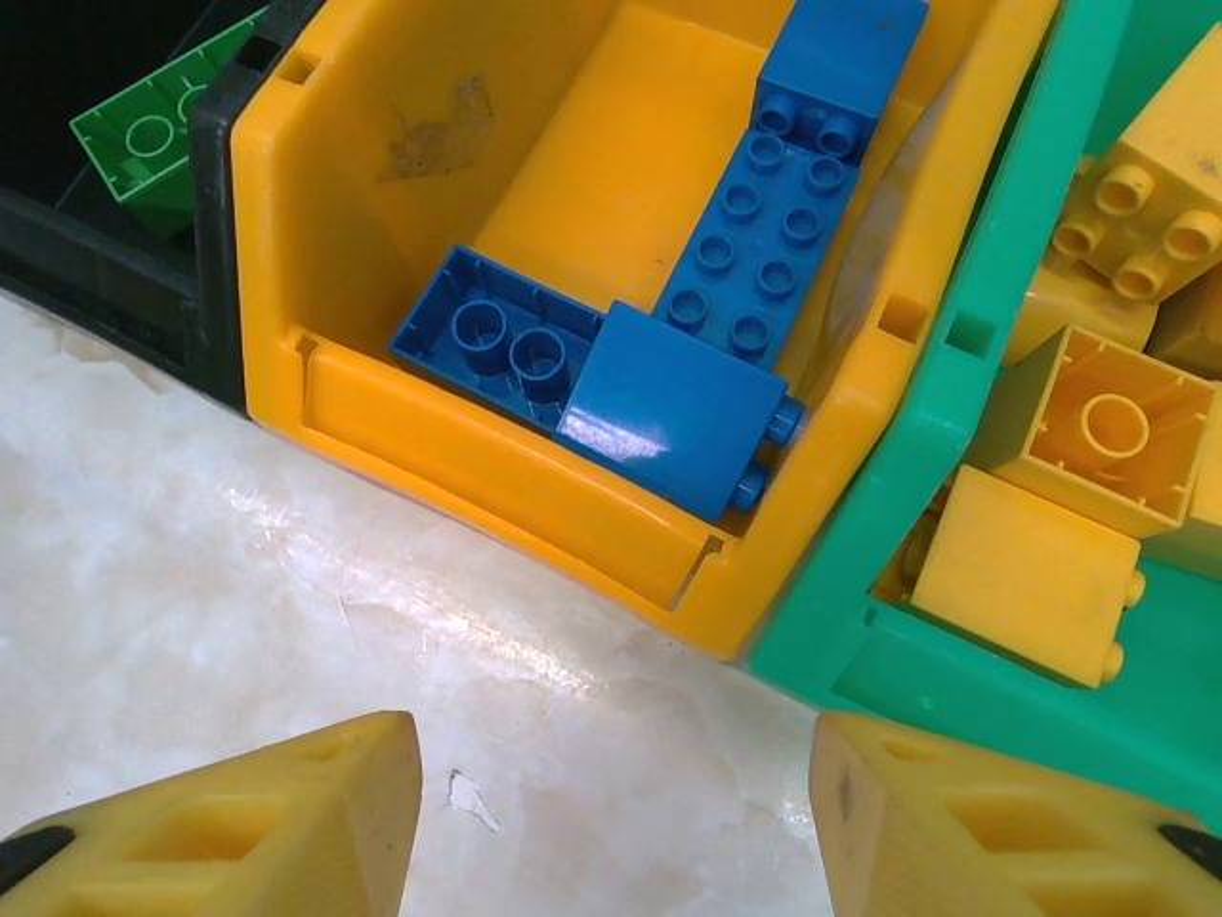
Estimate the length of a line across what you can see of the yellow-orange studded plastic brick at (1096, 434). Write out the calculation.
True size ≈ 3.4 cm
Edges: (1066, 506), (1133, 349)
Size in the image = √((1133 - 1066)² + (506 - 349)²) = 171 px
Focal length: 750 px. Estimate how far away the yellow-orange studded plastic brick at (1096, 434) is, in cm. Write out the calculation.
Distance = focal length · true size / size in the image = 750 · 3.4 / 171 = 14.9 cm
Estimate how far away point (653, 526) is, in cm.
14.6
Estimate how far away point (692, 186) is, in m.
0.212
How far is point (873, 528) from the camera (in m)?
0.122
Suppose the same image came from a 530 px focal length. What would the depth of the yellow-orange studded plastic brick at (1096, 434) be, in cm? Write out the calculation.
Distance = focal length · true size / size in the image = 530 · 3.4 / 171 = 10.5 cm
